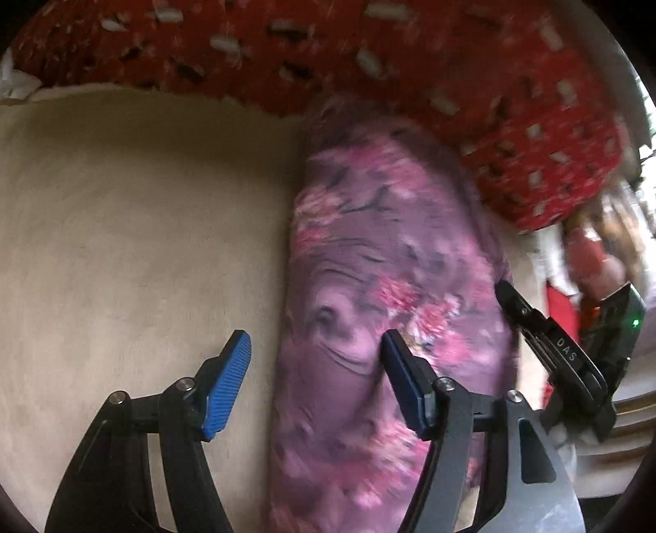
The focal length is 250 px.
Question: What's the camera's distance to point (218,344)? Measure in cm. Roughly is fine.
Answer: about 13 cm

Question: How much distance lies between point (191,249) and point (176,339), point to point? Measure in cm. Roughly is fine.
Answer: about 5 cm

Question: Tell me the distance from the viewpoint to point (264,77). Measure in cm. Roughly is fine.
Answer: about 17 cm

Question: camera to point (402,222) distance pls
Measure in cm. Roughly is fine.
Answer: about 14 cm

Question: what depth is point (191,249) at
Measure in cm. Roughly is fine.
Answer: about 14 cm

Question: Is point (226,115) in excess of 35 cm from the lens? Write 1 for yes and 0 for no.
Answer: 0

